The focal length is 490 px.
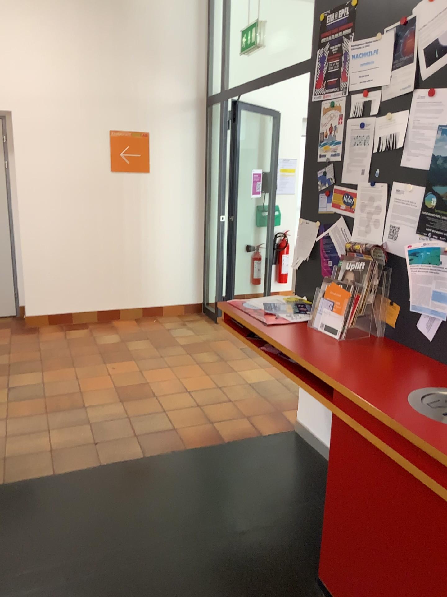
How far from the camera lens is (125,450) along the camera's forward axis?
114 inches

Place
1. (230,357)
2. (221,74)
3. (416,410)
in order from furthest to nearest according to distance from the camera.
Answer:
(221,74) → (230,357) → (416,410)

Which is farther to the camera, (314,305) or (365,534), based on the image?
(314,305)

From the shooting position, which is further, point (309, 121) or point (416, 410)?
point (309, 121)

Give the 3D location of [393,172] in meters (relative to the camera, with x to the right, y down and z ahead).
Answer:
(0.73, -0.51, 2.12)

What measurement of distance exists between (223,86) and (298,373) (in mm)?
3628

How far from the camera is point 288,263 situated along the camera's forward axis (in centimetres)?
304

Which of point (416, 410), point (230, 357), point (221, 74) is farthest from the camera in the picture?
point (221, 74)

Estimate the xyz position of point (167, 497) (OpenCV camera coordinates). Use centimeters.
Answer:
(-28, 102, 248)

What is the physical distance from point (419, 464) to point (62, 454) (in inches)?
81.5

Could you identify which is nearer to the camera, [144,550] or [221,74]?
[144,550]

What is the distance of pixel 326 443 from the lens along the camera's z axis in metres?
2.89

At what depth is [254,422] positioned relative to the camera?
3264 millimetres

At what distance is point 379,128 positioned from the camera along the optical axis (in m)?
2.19

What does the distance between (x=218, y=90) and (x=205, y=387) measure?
2.96 m

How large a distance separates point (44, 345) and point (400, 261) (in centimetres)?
347

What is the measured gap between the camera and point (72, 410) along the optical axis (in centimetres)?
332

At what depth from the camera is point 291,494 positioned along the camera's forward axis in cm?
252

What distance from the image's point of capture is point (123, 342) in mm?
4652

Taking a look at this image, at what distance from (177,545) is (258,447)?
0.92m

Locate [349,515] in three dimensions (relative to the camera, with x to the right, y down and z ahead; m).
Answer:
(0.45, 0.79, 1.75)

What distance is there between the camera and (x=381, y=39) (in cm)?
214

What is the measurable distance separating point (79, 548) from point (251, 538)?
748 millimetres
